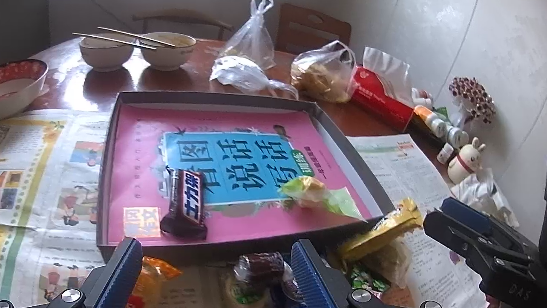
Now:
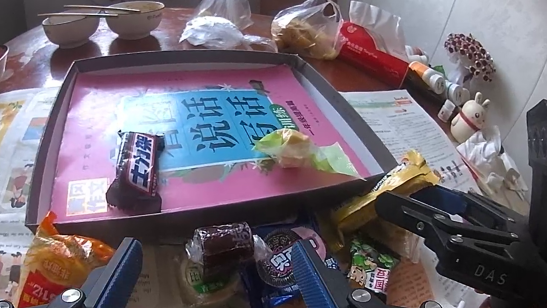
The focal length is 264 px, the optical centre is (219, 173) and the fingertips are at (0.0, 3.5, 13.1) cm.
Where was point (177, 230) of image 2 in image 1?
[219, 255]
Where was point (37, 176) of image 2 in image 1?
[101, 202]
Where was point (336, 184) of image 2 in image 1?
[343, 224]
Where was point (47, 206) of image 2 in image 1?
[107, 228]
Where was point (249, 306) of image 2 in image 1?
out of view
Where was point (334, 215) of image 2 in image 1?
[340, 248]
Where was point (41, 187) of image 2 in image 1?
[103, 211]
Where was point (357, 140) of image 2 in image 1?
[362, 186]
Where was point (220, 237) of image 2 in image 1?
[262, 262]
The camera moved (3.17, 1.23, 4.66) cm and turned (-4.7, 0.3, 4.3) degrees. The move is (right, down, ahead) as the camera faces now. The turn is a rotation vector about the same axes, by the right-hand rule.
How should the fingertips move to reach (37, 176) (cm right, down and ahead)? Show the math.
In image 1: (101, 202)
Lens distortion: too large to triangulate
Estimated depth: about 15.3 cm
Right of the camera: about -12.8 cm
Down from the camera: about 0.2 cm
From the fingertips = (right, down, depth) - fingertips = (-12.8, 0.2, 15.3) - (0.0, 3.5, 13.1) = (-12.8, -3.3, 2.2) cm
If I closed now, would that point be between the fingertips? no
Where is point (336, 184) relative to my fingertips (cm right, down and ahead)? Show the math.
In image 1: (343, 224)
Lens distortion: too large to triangulate
Estimated depth: about 17.9 cm
Right of the camera: about 8.6 cm
Down from the camera: about 0.8 cm
From the fingertips = (right, down, depth) - fingertips = (8.6, 0.8, 17.9) - (0.0, 3.5, 13.1) = (8.6, -2.7, 4.8) cm
If I closed now, would that point be between the fingertips? no
